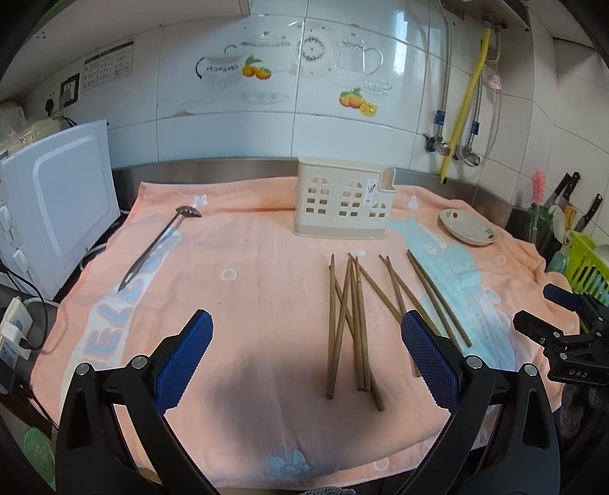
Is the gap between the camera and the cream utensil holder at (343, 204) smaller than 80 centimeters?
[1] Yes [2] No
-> [1] Yes
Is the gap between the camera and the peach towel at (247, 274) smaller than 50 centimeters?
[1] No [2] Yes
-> [2] Yes
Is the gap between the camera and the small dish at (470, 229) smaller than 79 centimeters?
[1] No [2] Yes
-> [2] Yes
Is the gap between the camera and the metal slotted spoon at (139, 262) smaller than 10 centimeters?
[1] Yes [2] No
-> [2] No
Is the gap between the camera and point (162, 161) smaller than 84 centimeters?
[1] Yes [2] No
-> [1] Yes
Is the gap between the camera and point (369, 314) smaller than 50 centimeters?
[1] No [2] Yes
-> [2] Yes
